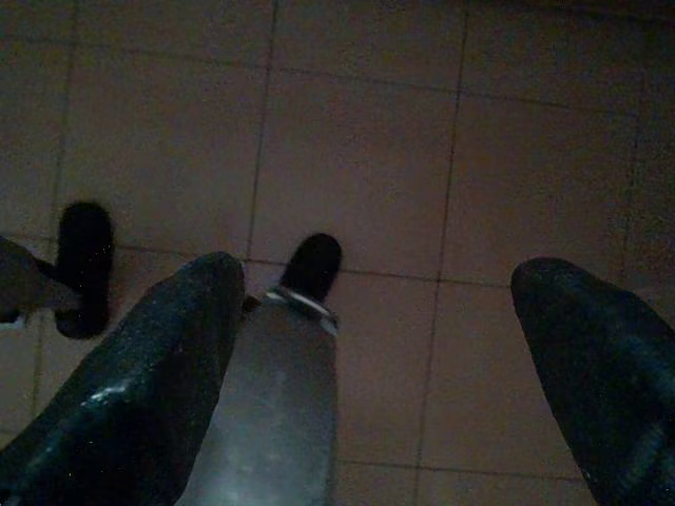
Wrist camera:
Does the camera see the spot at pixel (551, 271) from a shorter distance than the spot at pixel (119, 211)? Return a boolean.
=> True
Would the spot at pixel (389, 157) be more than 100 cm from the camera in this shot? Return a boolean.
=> False
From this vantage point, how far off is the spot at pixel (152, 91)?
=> Approx. 61.9 cm
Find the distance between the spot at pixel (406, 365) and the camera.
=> Approx. 66.2 cm
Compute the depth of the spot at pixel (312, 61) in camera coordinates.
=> Approx. 63.1 cm
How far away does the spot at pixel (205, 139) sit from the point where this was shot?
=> Approx. 62.4 cm
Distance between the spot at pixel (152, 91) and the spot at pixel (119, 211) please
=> Approx. 18.1 cm
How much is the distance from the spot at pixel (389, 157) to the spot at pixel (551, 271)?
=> Approx. 57.9 cm
